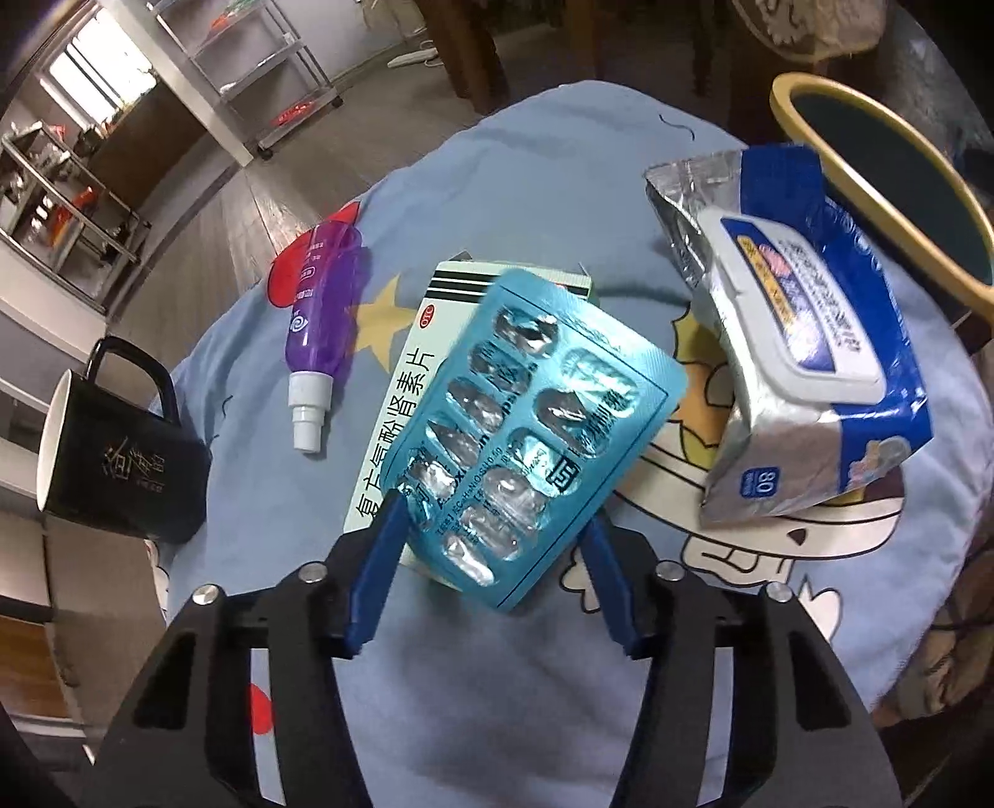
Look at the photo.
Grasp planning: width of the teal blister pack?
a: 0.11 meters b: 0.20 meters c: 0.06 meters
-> c: 0.06 meters
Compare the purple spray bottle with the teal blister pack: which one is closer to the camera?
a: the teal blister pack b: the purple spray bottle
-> a: the teal blister pack
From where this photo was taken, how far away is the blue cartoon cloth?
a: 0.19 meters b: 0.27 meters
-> a: 0.19 meters
